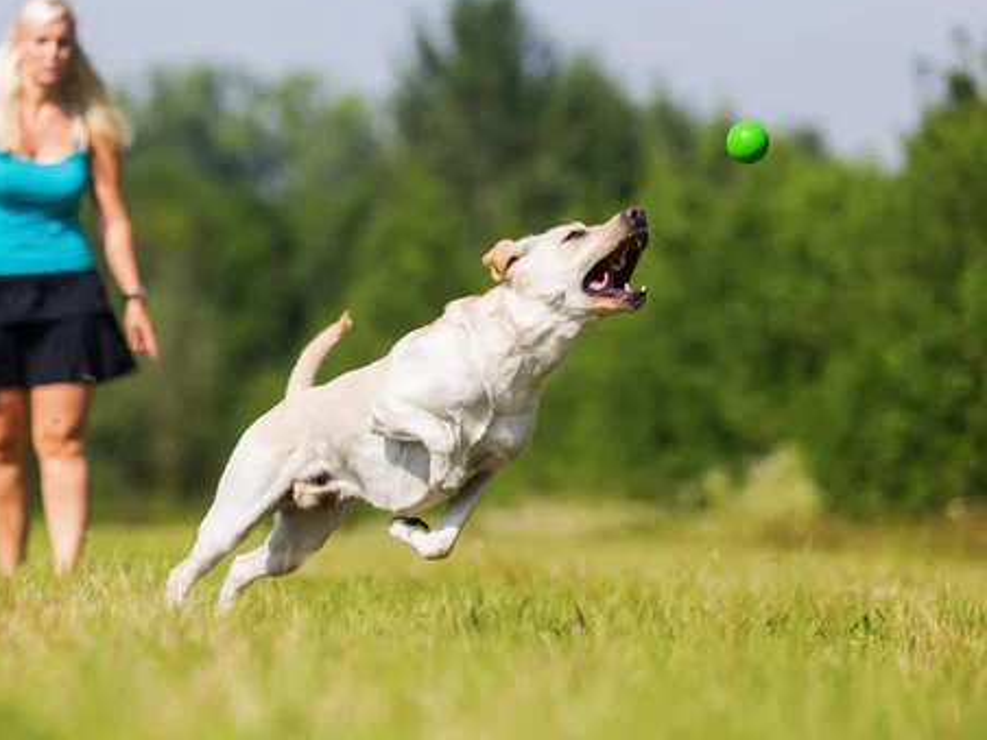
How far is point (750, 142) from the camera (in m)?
13.812
